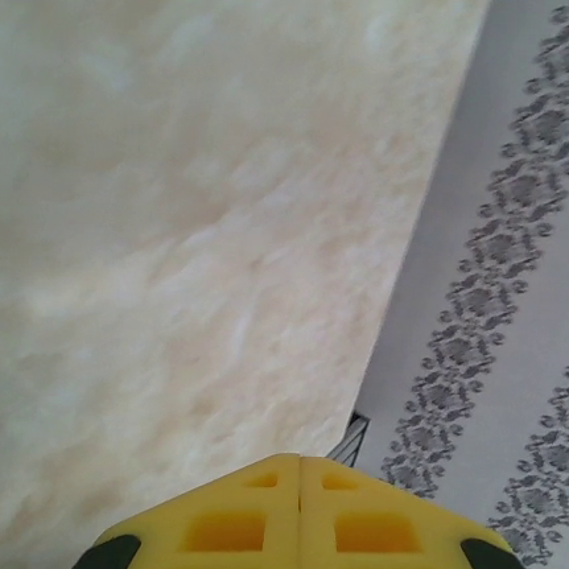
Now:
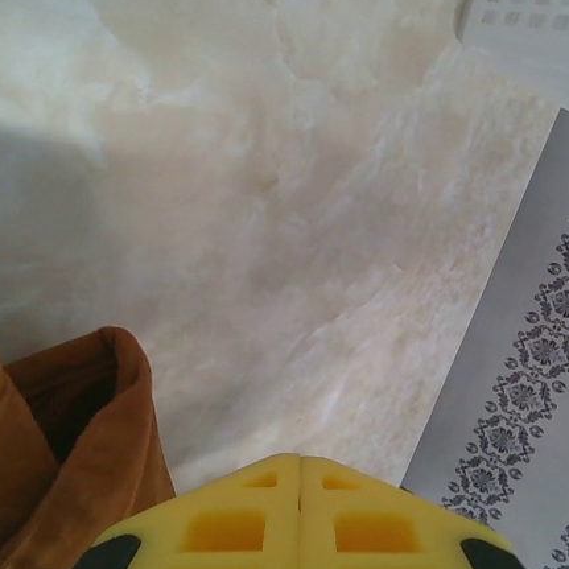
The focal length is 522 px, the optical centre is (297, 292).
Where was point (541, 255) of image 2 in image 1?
[494, 135]
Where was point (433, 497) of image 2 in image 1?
[390, 419]
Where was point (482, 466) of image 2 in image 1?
[440, 382]
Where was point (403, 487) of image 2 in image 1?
[357, 412]
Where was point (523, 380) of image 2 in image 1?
[480, 284]
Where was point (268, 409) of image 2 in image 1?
[137, 352]
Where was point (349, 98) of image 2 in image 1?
out of view
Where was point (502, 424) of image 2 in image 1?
[459, 334]
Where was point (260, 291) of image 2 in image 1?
[66, 171]
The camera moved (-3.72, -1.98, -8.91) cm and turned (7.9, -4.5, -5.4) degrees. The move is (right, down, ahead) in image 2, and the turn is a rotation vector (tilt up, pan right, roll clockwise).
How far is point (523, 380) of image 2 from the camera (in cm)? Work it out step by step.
Match in image 1: (480, 284)
Lens distortion: small
Without the rotation = (480, 284) rotated by (-7.9, 4.5, 5.4) degrees = (526, 377)
Parallax in x = 526 - 523 = 3 px, too small to triangulate
Depth by eye ≈ 59.9 cm
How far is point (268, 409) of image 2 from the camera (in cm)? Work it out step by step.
Match in image 1: (137, 352)
Lens distortion: small
Without the rotation = (137, 352) rotated by (-7.9, 4.5, 5.4) degrees = (169, 411)
Parallax in x = 169 - 268 = -99 px
Pixels from centre = 169 - 297 = -128 px
Depth = (focal length · move right - pixels from centre · move ahead) / parallax = (522 · (-3.72) - (-128) · (-8.91)) / (-99) = (-1941.84 - 1140.48) / (-99) = -3082.32 / (-99) = 31.1 cm
